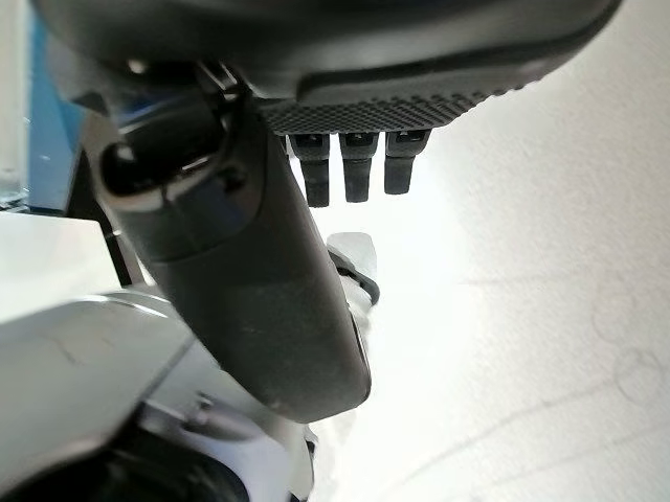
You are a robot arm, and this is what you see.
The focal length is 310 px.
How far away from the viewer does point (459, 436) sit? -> Close to 65.2 cm.
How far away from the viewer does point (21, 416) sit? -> Close to 11.8 cm.
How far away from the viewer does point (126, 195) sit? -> Close to 5.3 cm.
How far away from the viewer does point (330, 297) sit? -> Close to 8.0 cm.
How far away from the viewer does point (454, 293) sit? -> Close to 66.0 cm.
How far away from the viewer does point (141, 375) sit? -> Close to 15.0 cm.
